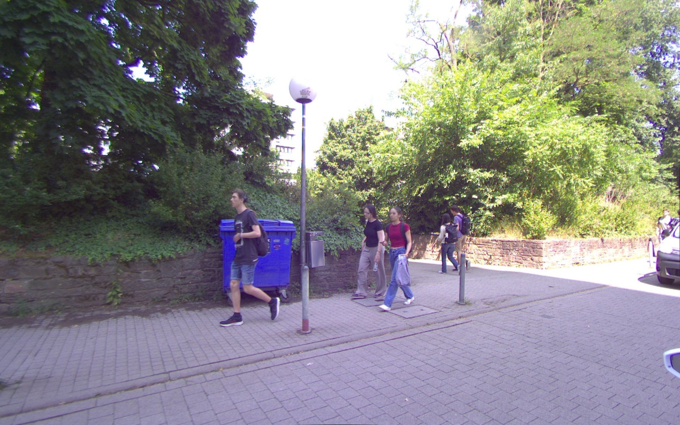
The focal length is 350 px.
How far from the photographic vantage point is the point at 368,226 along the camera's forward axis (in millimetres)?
6441

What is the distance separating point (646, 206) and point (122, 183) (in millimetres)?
19795

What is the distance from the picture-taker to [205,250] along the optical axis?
20.0 feet

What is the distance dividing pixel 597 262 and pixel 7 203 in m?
14.7

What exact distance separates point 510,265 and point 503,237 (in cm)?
90

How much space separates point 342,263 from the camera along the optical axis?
7.19 metres

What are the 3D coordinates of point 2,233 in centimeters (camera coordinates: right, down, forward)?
(-532, 27, 545)

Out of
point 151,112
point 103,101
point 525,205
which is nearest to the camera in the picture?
point 103,101

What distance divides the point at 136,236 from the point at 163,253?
2.28ft

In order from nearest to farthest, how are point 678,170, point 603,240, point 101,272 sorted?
point 101,272 → point 603,240 → point 678,170

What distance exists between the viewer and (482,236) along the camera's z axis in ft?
38.9

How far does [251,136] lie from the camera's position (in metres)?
8.01

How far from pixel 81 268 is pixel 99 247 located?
14.9 inches

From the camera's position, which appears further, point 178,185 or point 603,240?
point 603,240

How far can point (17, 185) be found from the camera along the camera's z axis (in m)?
5.13

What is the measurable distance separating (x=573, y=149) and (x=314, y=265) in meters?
8.65

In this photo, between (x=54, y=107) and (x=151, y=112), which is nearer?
(x=54, y=107)

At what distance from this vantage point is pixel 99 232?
596 cm

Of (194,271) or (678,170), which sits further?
(678,170)

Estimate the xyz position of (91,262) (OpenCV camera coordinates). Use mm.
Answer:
(-3921, 717, 5457)

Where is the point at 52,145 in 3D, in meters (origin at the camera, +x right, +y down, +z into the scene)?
(-5.13, -1.18, 6.17)

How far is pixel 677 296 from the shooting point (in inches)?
272

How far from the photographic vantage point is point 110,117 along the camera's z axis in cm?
528
